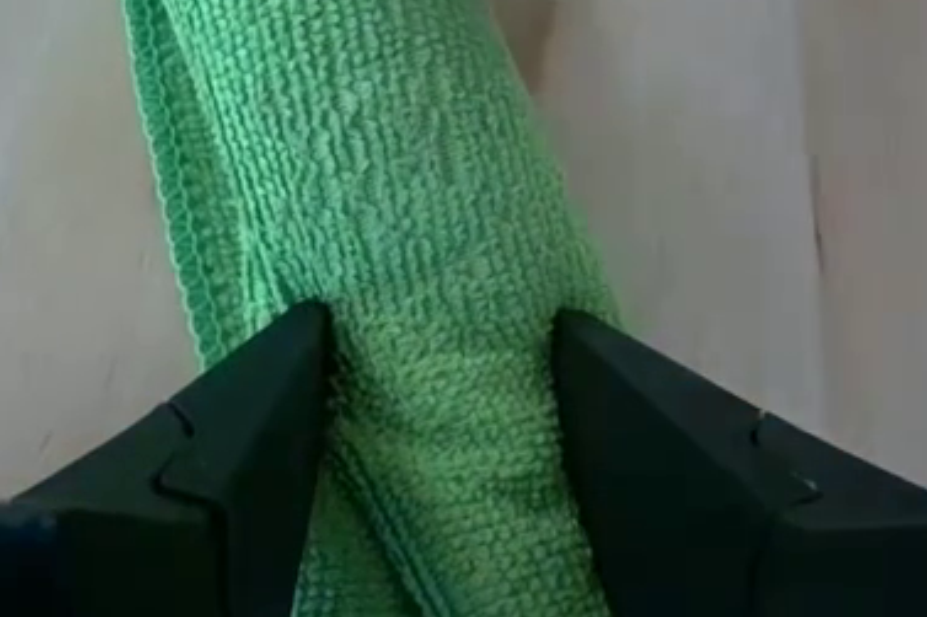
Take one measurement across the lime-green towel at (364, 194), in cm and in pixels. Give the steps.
True span ≈ 5.2 cm
Edges: (173, 247), (542, 145)
Span in the image = √((542 - 173)² + (247 - 145)²) = 383 px
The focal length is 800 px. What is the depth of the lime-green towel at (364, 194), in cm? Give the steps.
Depth = focal length × true span / span in the image = 800 × 5.2 / 383 = 10.9 cm
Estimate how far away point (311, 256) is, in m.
0.10
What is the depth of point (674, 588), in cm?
7.3
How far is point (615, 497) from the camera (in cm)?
8.5
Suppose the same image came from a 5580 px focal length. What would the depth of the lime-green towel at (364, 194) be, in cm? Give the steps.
Depth = focal length × true span / span in the image = 5580 × 5.2 / 383 = 75.8 cm
